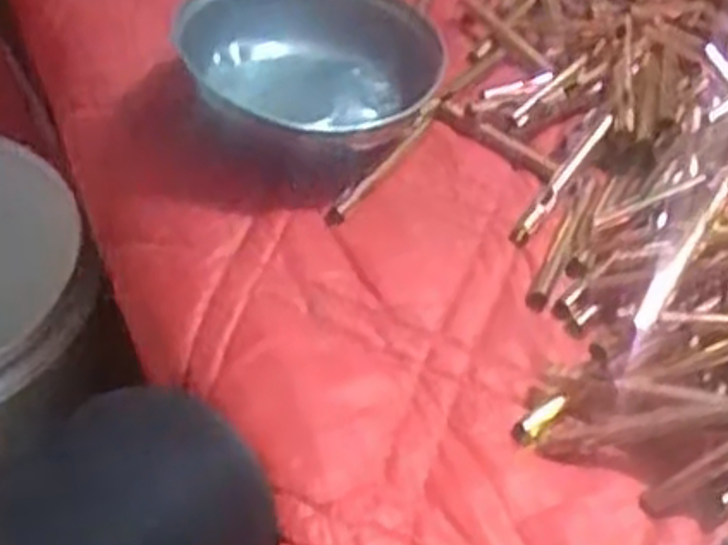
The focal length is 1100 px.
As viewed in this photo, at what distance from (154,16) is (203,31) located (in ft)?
0.399

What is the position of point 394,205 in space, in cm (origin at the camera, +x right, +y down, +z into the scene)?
(1.6, -3.4, 55.2)

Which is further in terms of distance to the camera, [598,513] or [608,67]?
[608,67]

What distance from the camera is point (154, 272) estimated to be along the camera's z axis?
54.7cm

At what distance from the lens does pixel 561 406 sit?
0.472m

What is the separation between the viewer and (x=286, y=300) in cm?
51.2

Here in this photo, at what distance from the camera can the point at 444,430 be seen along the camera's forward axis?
0.469 metres

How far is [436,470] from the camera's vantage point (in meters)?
0.454

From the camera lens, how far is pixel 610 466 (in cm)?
45.5

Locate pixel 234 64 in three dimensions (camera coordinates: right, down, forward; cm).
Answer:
(-7.2, -11.7, 60.6)

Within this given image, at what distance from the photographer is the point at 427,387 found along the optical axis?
0.486 m

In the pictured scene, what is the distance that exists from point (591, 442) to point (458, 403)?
5.8 cm

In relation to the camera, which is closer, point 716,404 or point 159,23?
point 716,404

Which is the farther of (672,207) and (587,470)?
(672,207)

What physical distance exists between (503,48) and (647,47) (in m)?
0.080

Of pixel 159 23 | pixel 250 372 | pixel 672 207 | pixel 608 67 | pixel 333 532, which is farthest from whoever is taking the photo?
pixel 159 23

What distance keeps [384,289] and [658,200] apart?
0.140 metres

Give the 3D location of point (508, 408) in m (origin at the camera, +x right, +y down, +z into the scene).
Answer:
(0.062, 0.058, 0.478)

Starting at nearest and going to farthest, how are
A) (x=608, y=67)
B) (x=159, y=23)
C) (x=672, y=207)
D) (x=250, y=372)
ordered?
1. (x=250, y=372)
2. (x=672, y=207)
3. (x=608, y=67)
4. (x=159, y=23)

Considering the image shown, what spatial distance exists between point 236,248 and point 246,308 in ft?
0.126

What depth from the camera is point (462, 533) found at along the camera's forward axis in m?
0.435

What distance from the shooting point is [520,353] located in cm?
49.7

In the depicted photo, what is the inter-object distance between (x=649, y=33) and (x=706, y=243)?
0.179m
